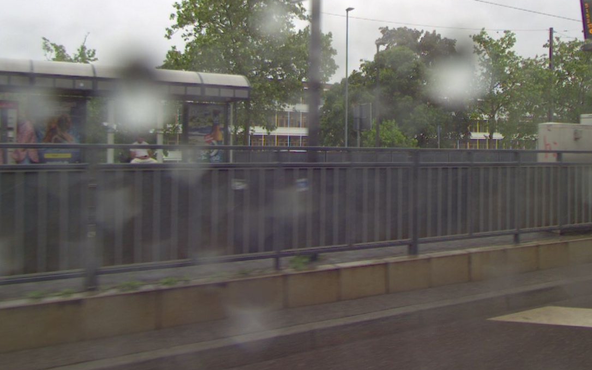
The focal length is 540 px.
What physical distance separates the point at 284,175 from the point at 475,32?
109 ft

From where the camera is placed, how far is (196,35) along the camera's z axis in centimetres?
2726

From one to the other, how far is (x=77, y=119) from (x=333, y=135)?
101 ft

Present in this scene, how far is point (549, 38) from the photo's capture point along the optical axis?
51.3m

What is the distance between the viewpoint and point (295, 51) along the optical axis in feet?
95.3

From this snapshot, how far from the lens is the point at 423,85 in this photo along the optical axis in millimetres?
43569

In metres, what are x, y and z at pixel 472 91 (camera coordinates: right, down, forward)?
(14.17, -7.18, 42.45)

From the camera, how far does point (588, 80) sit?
44.1 metres

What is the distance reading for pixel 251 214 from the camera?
4.26 metres

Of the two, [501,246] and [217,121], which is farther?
[217,121]

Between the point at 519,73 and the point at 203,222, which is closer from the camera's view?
the point at 203,222

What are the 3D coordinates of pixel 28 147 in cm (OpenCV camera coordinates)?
(-648, -89, 1305)

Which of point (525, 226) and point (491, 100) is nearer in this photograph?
point (525, 226)

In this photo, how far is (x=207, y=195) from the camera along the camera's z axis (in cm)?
411

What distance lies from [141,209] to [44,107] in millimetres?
11833

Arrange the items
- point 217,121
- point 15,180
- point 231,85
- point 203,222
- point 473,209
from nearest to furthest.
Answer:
point 203,222
point 473,209
point 15,180
point 231,85
point 217,121

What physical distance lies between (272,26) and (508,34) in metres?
22.9

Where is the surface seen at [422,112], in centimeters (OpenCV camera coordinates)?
(970, -540, 4099)

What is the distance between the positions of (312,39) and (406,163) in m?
13.2

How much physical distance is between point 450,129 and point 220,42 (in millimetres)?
27276

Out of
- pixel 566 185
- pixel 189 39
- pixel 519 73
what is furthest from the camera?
pixel 519 73

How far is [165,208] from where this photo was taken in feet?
12.9

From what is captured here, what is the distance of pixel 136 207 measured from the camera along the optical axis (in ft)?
12.6
